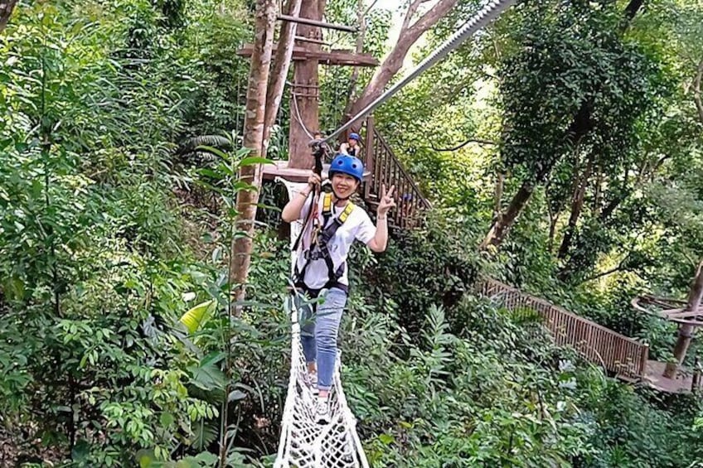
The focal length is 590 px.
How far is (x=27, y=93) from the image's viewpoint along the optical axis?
1.94 m

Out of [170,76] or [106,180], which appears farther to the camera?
[170,76]

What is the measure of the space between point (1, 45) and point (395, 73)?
4629 mm

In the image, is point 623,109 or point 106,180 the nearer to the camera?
point 106,180

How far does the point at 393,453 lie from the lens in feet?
8.11

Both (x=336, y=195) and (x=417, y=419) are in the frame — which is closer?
(x=336, y=195)

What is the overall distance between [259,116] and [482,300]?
12.7ft

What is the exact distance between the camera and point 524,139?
6996 mm

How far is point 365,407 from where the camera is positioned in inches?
117

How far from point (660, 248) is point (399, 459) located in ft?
26.3

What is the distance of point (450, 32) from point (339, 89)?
1644mm

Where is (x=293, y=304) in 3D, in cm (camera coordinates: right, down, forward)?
(-16, 20, 167)

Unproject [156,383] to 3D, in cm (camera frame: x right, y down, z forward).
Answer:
(-57, 44, 173)

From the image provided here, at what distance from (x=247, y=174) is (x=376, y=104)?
2.62 ft

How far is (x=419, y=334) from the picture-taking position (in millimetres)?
5520

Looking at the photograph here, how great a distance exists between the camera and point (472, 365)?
417 cm

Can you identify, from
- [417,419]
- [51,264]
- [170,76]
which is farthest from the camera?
[170,76]

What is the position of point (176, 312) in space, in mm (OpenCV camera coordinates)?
(-655, 296, 2211)

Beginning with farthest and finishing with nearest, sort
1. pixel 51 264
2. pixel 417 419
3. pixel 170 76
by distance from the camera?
pixel 170 76 → pixel 417 419 → pixel 51 264

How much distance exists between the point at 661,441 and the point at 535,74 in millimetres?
3854

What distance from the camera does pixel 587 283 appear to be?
1022 cm

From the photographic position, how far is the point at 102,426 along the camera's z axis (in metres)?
1.82

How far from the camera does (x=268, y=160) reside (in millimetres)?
1373
